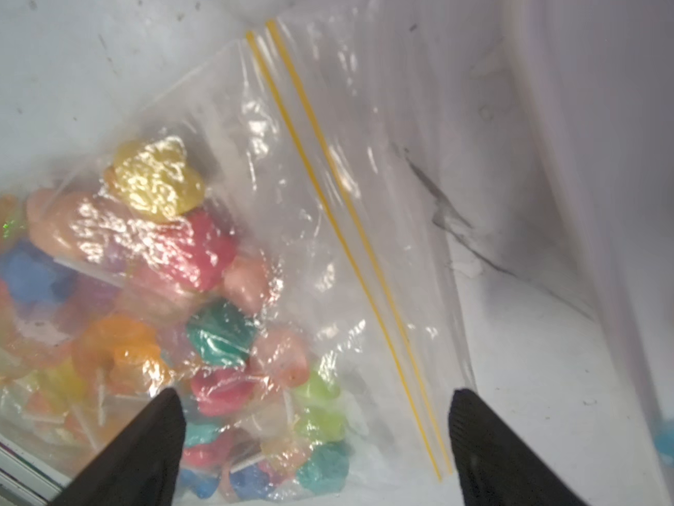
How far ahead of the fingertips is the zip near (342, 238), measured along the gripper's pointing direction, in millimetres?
26 millimetres or so.
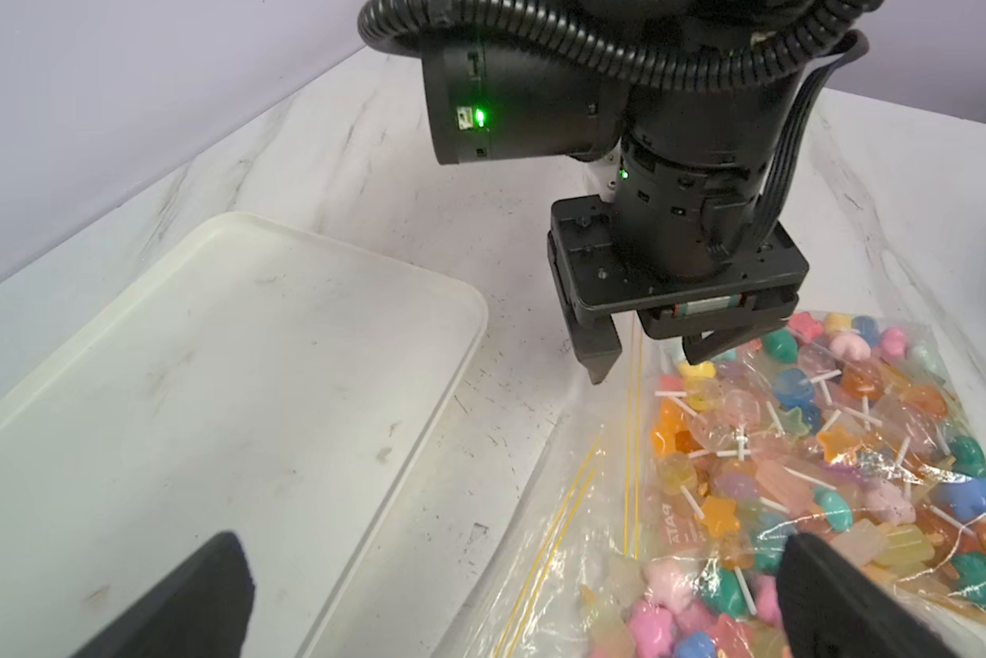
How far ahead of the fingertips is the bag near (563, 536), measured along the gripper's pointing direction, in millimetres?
132 millimetres or so.
